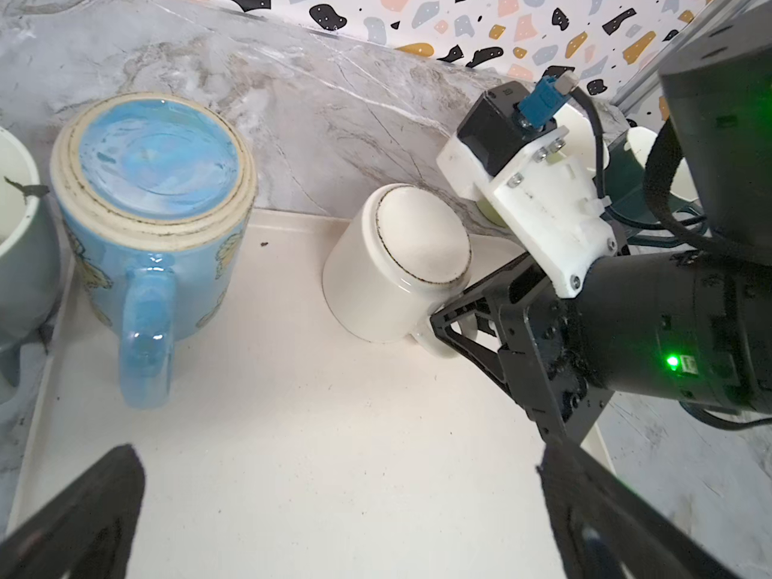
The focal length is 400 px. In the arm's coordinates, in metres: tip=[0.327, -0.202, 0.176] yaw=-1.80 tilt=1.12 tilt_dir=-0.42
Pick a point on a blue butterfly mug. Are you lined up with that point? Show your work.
Blue butterfly mug: pixel (156, 210)
Spot straight below the gripper: (237, 506)
Offset right in the picture ≈ -0.065 m
Offset up in the picture ≈ 0.088 m
Picture right, in the arm's axes = (cos(yaw), sin(yaw)) = (cos(-1.80), sin(-1.80)) = (-0.227, -0.974)
Picture up, in the arm's axes = (-sin(yaw), cos(yaw)) = (0.974, -0.227)
Move = offset right × picture right + offset up × picture up = -0.065 × (-0.227, -0.974) + 0.088 × (0.974, -0.227) = (0.100, 0.043) m
Goal = tip + move = (0.327, -0.202) + (0.100, 0.043) = (0.427, -0.159) m
Distance to move = √(0.100² + 0.043²) = 0.109 m
Lined up (within 0.02 m)? 0.109 ≥ 0.02, so no
